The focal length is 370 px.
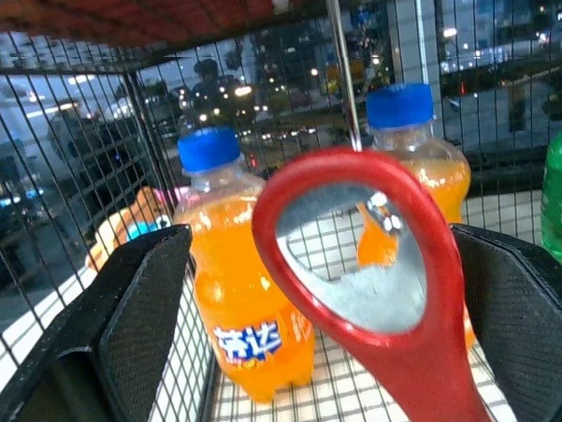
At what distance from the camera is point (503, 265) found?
7.5 cm

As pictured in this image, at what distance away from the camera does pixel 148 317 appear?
0.071 meters

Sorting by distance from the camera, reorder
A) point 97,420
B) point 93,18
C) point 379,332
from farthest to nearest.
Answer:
1. point 93,18
2. point 379,332
3. point 97,420

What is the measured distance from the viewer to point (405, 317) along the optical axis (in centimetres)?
7.7

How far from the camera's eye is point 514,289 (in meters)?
0.071

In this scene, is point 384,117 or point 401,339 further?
point 384,117

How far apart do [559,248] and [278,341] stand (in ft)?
0.561

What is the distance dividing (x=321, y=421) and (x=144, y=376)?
0.171 m

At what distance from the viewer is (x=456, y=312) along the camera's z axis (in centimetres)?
7.0

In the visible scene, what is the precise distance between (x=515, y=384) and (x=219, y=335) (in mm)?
155

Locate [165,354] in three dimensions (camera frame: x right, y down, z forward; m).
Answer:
(-0.025, 0.031, 0.080)

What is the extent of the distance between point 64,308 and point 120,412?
0.066 ft

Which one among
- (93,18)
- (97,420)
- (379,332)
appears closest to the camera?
(97,420)

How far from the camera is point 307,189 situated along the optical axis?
79 mm

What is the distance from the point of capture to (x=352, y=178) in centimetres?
7.3

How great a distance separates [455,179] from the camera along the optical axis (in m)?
0.167

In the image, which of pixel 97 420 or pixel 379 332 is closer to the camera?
pixel 97 420

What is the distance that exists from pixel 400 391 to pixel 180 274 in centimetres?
5.9

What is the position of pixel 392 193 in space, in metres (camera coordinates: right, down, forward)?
(0.021, -0.003, 0.068)

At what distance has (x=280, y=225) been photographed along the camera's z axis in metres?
0.083

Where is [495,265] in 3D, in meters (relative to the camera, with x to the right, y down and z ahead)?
(0.046, 0.012, 0.078)

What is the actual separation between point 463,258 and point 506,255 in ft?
0.052
